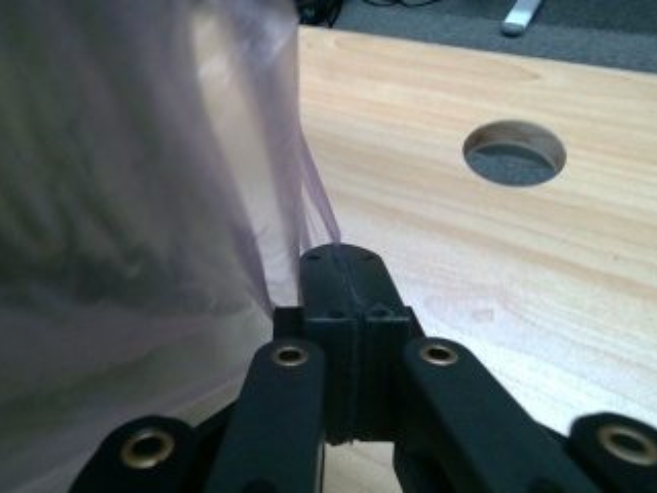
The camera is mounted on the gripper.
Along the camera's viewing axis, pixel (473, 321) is 18.7 cm out.
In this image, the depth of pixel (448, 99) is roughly 27.0 cm.
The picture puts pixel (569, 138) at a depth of 24.1 cm.
